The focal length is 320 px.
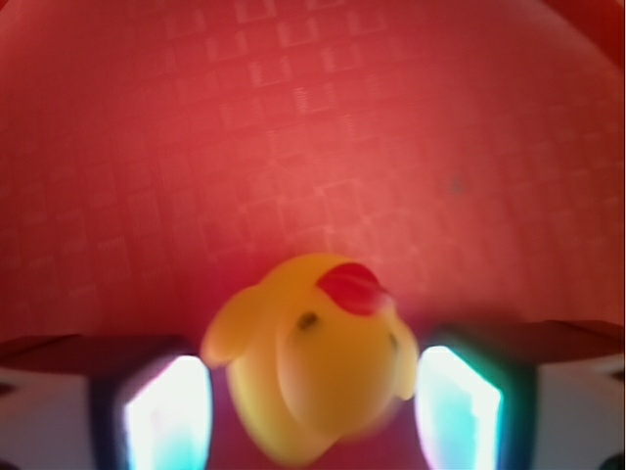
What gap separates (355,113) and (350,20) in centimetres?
2.7

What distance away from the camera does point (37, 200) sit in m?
0.081

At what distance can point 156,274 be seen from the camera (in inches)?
3.23

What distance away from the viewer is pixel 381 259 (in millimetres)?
84

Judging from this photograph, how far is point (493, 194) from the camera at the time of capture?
8.5 centimetres

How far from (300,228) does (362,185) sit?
0.020 meters

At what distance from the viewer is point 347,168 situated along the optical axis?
0.278 ft

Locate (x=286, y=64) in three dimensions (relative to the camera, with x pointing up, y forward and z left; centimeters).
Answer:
(4.7, 8.5, 0.3)

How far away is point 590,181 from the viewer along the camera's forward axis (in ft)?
0.282

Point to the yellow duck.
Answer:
(313, 362)

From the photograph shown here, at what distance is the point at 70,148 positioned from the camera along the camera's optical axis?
82mm

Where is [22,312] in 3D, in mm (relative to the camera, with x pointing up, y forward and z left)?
(-19, 80, 73)

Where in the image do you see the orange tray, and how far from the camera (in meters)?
(313, 148), 0.085 meters

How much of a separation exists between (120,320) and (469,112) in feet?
0.356

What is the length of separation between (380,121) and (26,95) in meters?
0.098

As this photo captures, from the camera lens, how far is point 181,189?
0.083m
